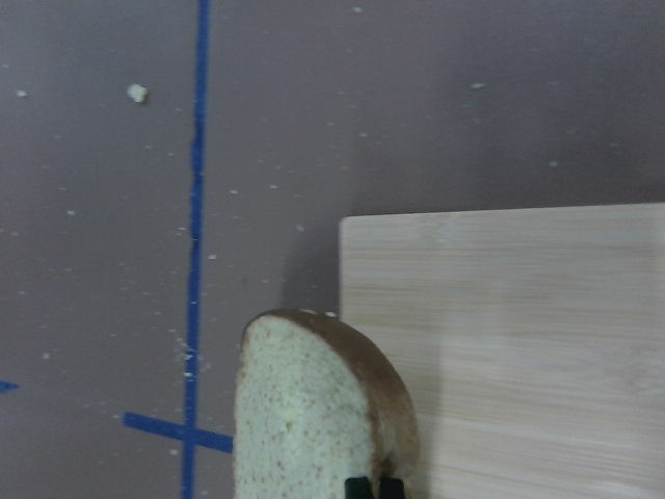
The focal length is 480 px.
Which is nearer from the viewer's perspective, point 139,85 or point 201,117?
point 201,117

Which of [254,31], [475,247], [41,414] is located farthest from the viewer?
[41,414]

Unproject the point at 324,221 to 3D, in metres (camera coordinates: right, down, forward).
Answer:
(-0.005, -0.014, 0.264)

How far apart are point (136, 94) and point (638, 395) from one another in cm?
33.6

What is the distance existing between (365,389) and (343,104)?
0.166 m

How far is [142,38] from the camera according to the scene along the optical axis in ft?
1.089

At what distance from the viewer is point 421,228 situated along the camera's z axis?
0.224 metres

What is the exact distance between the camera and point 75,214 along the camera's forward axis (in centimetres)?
35.6

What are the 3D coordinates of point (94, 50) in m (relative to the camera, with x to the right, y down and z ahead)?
(-0.177, -0.146, 0.354)

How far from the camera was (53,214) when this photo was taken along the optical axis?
36.8 cm

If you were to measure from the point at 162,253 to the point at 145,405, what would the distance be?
10.2 centimetres

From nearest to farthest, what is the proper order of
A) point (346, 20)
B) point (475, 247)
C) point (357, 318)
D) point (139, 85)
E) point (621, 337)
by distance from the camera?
1. point (621, 337)
2. point (475, 247)
3. point (357, 318)
4. point (346, 20)
5. point (139, 85)

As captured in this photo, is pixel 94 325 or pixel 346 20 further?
pixel 94 325

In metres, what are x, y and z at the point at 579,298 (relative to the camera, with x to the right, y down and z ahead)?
(0.099, 0.020, 0.193)

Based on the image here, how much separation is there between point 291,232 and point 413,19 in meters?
0.129

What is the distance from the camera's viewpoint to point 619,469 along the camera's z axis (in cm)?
18.4

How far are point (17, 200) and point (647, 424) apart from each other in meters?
0.442

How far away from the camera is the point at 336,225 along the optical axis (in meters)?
0.261

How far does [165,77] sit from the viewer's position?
1.053 ft

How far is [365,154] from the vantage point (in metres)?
0.255

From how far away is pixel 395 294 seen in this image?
228 mm

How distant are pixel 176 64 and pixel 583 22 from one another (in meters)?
0.240

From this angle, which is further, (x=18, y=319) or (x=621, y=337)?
(x=18, y=319)
